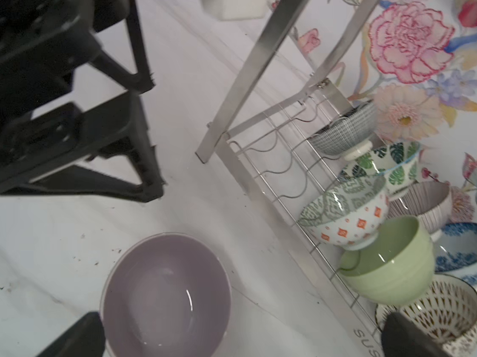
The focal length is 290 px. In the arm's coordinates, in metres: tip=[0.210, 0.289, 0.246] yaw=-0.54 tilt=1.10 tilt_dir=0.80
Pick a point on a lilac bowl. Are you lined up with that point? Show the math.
Lilac bowl: at (167, 289)
Where the gripper would land, going straight down: (142, 353)
Gap right in the image ≈ 0.023 m
Gap up in the image ≈ 0.057 m
Image right, in the arm's axes = (cos(yaw), sin(yaw)) = (cos(-0.54), sin(-0.54)) = (0.858, -0.514)
Image up, in the arm's axes = (-sin(yaw), cos(yaw)) = (0.514, 0.858)
Move = gap right × image right + gap up × image up = 0.023 × (0.858, -0.514) + 0.057 × (0.514, 0.858) = (0.049, 0.037) m
New position = tip + move = (0.210, 0.289) + (0.049, 0.037) = (0.259, 0.326) m
Distance to move = √(0.049² + 0.037²) = 0.061 m
Lined up (within 0.02 m)? 0.061 ≥ 0.02, so no
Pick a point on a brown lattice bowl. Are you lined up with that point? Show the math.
Brown lattice bowl: at (445, 312)
Where the gripper would land, going straight down: (142, 353)
Gap right in the image ≈ 0.362 m
Gap up in the image ≈ 0.041 m
Image right, in the arm's axes = (cos(yaw), sin(yaw)) = (cos(-0.54), sin(-0.54)) = (0.858, -0.514)
Image up, in the arm's axes = (-sin(yaw), cos(yaw)) = (0.514, 0.858)
Move = gap right × image right + gap up × image up = 0.362 × (0.858, -0.514) + 0.041 × (0.514, 0.858) = (0.332, -0.151) m
New position = tip + move = (0.210, 0.289) + (0.332, -0.151) = (0.542, 0.138) m
Distance to move = √(0.332² + (-0.151)²) = 0.365 m
Lined up (within 0.02 m)? 0.365 ≥ 0.02, so no
